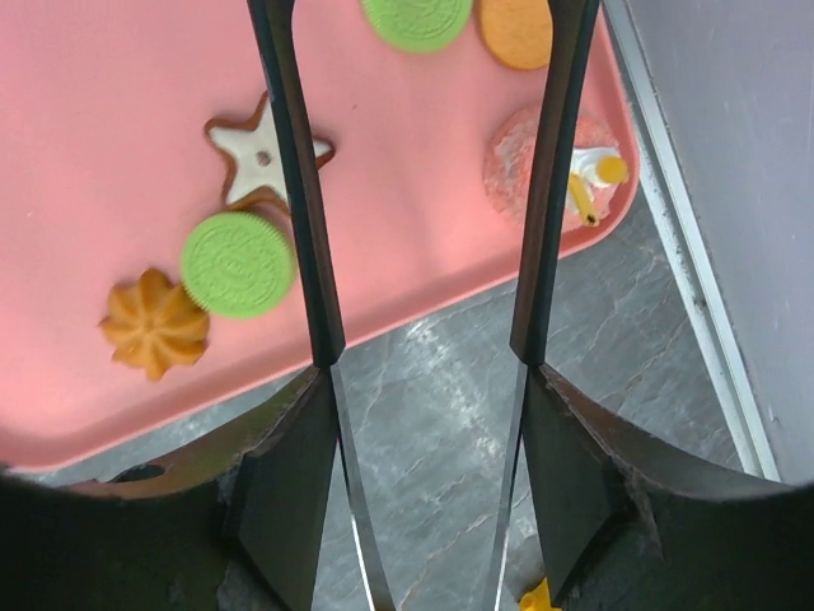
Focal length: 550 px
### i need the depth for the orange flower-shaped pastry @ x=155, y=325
about 21.9 cm

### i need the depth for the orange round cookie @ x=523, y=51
about 22.3 cm

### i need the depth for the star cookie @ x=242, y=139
about 21.0 cm

